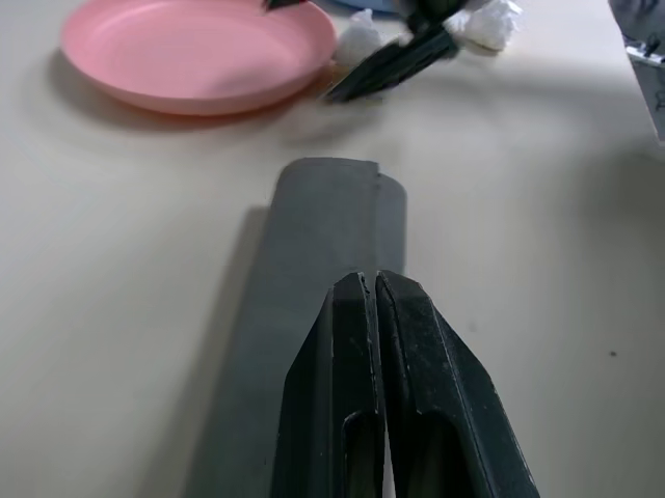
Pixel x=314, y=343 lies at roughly 0.070 metres from the camera.
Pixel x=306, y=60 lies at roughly 0.325 metres from the camera.
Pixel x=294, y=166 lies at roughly 0.193 metres from the camera.
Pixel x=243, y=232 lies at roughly 0.221 metres from the camera.
